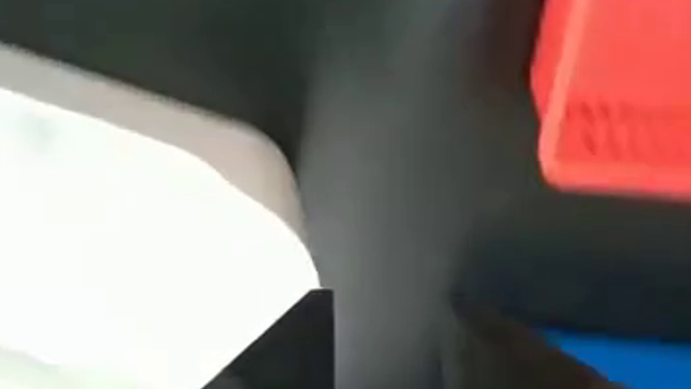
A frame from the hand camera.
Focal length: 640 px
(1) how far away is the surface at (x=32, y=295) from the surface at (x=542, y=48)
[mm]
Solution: 221
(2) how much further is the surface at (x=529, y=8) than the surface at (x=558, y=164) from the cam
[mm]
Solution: 39
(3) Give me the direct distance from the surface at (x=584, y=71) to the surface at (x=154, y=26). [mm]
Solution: 153
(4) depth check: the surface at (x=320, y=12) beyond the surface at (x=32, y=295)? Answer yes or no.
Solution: no
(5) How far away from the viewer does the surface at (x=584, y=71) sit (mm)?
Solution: 230
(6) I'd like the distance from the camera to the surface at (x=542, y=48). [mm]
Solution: 216
